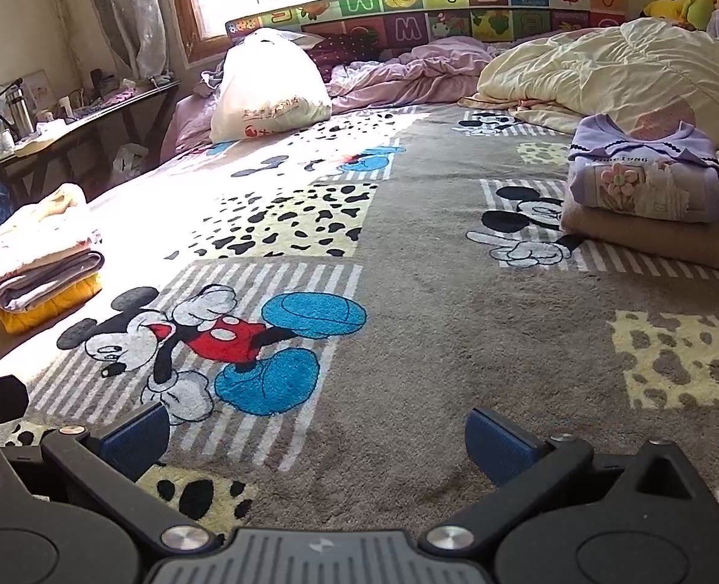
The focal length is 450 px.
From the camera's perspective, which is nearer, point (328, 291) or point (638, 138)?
point (328, 291)

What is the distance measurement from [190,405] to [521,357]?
0.973 ft

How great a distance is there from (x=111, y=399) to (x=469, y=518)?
0.42m

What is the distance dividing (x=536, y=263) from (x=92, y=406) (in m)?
0.51

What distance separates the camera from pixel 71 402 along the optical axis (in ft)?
1.29

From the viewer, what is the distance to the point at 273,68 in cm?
125.0

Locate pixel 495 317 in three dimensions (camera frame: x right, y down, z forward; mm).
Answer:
(134, 24, 429)

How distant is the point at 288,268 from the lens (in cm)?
56.1

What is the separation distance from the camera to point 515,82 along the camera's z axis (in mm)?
1076

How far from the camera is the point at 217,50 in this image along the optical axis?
5.877ft

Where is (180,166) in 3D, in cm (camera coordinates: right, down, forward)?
(-49.5, -35.4, 115.9)

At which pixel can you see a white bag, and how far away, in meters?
[266, 88], 1.244 meters

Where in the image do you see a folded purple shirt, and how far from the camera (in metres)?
(645, 175), 0.444 metres

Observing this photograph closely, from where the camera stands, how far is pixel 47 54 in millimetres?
1691

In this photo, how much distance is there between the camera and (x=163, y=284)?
57.7 cm

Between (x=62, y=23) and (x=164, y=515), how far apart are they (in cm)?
272.9

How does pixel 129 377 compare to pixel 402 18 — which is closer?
pixel 129 377

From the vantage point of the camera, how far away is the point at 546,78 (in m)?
0.98

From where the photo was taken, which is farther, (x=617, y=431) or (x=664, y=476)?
(x=617, y=431)

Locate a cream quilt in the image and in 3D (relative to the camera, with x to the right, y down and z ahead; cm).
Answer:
(627, 67), at (60.7, -49.5, 78.4)
